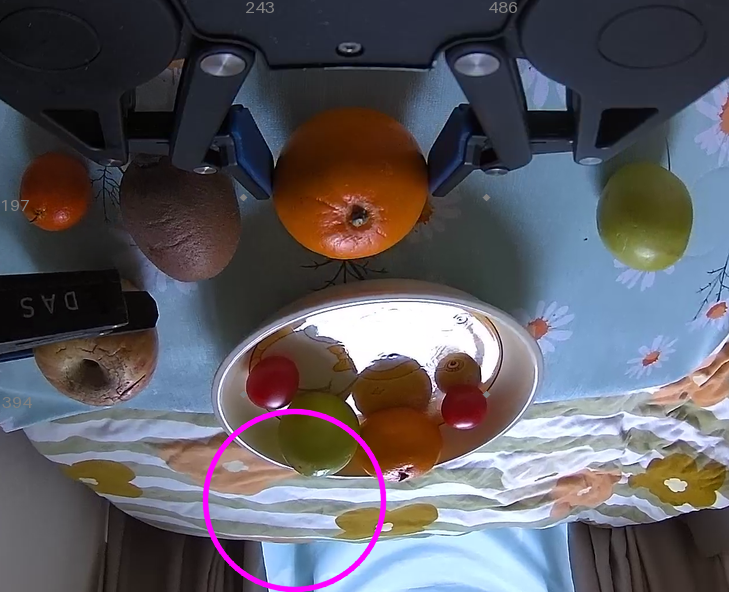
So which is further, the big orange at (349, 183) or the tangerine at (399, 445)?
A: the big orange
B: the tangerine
B
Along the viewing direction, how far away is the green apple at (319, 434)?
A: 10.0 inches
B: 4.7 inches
A
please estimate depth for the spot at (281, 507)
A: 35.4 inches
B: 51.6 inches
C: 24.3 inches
A
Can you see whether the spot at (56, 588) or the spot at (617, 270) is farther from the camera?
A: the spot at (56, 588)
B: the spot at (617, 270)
A
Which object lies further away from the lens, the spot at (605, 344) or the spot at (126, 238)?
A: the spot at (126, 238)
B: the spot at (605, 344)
B
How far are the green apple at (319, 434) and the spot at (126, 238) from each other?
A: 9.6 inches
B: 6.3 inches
B
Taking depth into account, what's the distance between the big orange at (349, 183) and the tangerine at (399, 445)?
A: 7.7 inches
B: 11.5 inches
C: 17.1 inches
A
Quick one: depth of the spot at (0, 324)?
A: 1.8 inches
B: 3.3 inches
B
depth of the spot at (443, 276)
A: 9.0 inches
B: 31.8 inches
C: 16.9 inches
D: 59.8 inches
A
